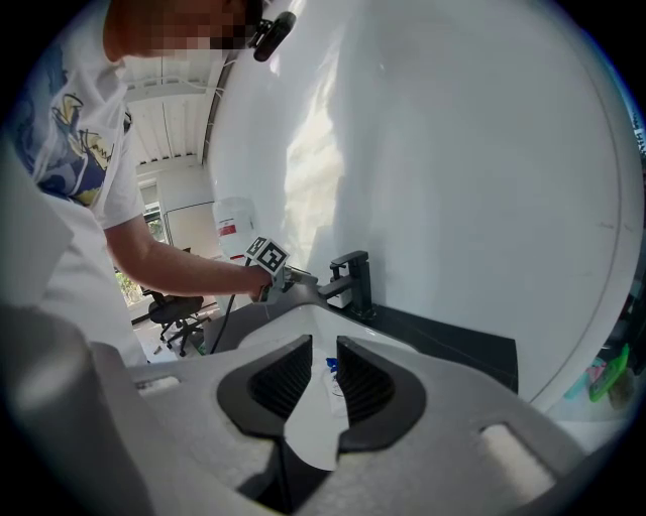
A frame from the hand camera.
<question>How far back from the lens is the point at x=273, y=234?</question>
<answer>Roughly 81.0 centimetres</answer>
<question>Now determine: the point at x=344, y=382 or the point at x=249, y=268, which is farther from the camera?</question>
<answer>The point at x=249, y=268</answer>
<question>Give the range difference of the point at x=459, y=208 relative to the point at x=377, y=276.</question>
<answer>Roughly -19.7 centimetres</answer>
